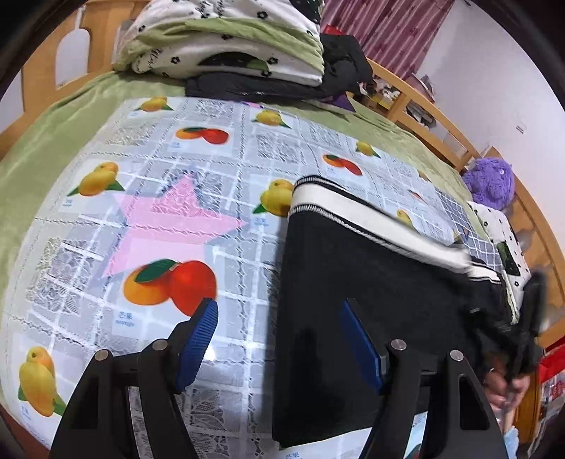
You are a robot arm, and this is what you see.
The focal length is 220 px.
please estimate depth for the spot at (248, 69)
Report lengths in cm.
39.7
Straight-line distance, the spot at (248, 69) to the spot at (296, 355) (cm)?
57.4
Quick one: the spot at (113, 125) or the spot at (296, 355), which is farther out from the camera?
spot at (113, 125)
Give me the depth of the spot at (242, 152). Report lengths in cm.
29.8
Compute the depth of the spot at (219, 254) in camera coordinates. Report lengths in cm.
19.9
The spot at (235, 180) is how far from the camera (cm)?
26.2
